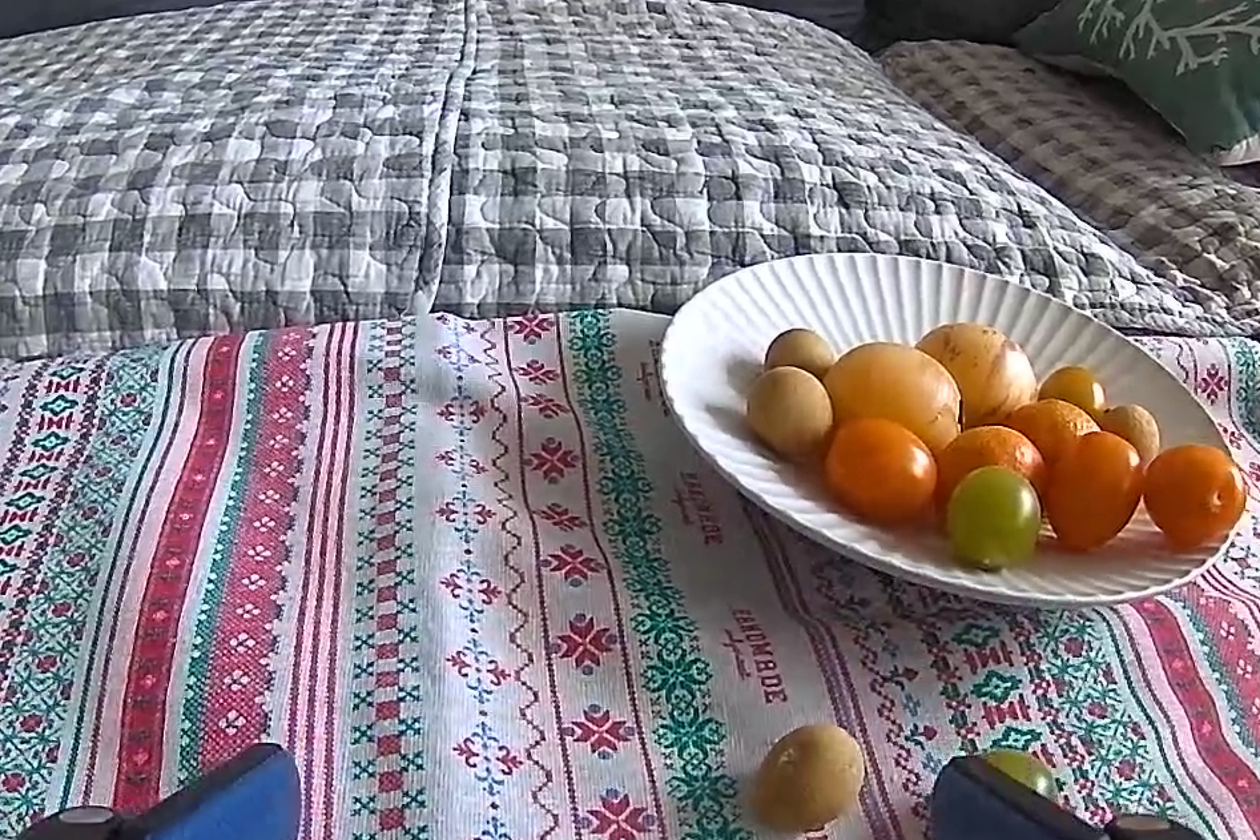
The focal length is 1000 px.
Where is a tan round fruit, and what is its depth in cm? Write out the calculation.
Position in the image: (790, 409)
Endpoints: (752, 385), (828, 436)
Size in the image = √((828 − 752)² + (436 − 385)²) = 92 px
Actual size ≈ 2.9 cm
Depth = focal length × actual size ÷ size in the image = 1000 × 2.9 ÷ 92 = 31.5 cm
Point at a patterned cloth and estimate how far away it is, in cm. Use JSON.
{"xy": [450, 559], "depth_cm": 29.2}
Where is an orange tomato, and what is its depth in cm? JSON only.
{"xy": [1190, 487], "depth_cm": 26.4}
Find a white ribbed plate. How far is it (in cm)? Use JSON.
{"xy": [857, 301], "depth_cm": 39.2}
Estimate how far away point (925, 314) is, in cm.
39.3
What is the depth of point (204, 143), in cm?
40.2
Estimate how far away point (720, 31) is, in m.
0.70
